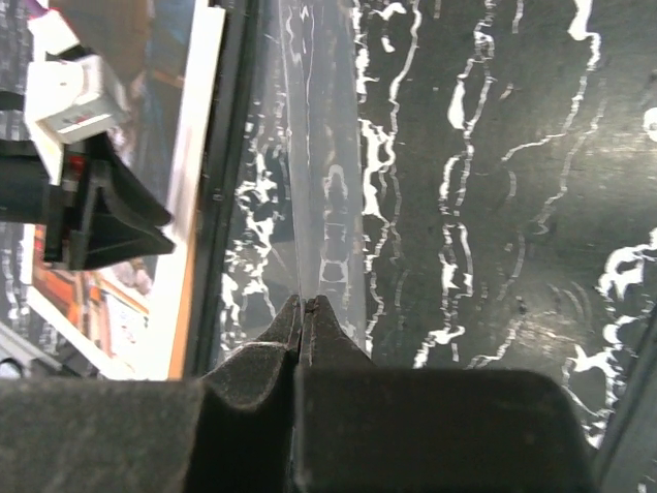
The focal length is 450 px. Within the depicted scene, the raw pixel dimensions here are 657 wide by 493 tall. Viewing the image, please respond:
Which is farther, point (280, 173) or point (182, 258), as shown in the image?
point (182, 258)

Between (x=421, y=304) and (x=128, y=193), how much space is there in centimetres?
24.9

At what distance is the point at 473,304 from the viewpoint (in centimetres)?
27.0

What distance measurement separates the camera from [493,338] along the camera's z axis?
0.265m

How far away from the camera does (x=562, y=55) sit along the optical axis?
0.759 ft

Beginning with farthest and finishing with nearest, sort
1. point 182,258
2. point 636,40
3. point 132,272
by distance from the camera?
point 132,272 > point 182,258 > point 636,40

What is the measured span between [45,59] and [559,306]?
32.7 centimetres

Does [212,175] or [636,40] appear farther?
[212,175]

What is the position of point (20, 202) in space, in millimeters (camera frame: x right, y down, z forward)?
(-204, -29, 295)

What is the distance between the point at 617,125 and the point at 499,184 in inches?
2.46

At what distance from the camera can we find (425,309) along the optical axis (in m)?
0.289

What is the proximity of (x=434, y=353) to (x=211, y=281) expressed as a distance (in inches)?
8.33

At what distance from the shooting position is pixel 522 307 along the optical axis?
0.834ft

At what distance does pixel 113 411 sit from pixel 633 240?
0.253m

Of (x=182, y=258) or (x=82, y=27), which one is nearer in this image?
(x=182, y=258)

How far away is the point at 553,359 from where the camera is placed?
24.7 centimetres

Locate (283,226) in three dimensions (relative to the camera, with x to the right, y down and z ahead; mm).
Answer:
(-35, -15, 349)

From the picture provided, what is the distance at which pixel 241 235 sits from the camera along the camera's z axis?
37.6 cm

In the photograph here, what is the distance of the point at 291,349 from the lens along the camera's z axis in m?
0.095

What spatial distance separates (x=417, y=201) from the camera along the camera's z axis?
0.934 feet

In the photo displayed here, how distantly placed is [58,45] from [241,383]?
0.276 m

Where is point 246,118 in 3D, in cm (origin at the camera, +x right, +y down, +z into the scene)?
(-6.6, -10.3, 36.0)

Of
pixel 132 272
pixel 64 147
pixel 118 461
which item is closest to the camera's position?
pixel 118 461
